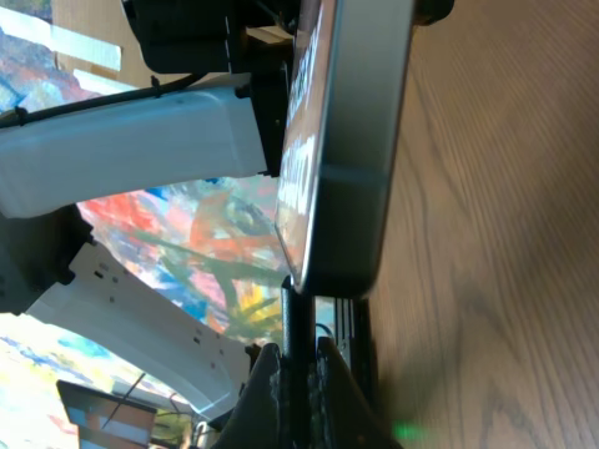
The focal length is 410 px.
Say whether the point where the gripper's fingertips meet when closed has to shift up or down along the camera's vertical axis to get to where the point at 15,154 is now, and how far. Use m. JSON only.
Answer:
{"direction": "up", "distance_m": 0.081}

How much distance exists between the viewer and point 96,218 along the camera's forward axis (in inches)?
42.81

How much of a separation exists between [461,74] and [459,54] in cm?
3.5

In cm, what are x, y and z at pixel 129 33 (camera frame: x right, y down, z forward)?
(-31.1, -35.0, 72.2)

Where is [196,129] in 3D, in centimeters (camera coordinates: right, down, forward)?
(-6.6, -6.1, 25.8)

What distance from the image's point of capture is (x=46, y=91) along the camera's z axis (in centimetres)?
82.4

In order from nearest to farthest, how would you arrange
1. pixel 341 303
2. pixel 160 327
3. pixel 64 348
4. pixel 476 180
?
pixel 160 327, pixel 476 180, pixel 341 303, pixel 64 348

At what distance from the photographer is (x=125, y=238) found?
113.0 centimetres

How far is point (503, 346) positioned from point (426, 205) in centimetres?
20.3

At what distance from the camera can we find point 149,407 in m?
1.574

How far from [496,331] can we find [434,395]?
88 millimetres

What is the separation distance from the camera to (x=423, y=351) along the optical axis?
1.292 feet

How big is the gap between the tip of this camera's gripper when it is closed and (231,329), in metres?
1.335

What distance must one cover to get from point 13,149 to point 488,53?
0.456 metres

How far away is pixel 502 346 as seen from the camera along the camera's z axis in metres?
0.303

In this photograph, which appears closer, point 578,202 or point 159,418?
point 578,202

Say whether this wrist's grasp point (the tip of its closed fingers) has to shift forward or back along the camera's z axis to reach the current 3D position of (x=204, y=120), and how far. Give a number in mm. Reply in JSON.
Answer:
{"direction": "forward", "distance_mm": 160}

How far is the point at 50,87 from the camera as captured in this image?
2.679 feet

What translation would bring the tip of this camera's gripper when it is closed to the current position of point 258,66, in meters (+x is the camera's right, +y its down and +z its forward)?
(-0.021, -0.131, 0.150)

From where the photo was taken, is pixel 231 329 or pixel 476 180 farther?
pixel 231 329

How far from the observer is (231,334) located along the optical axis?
1.386 metres

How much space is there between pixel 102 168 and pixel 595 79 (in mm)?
354

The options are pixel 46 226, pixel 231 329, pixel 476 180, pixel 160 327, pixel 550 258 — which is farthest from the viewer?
pixel 231 329

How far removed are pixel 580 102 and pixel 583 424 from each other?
0.220 m

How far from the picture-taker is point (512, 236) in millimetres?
328

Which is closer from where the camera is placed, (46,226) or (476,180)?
(46,226)

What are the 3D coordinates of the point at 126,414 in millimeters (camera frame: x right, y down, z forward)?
(-694, 764, 1597)
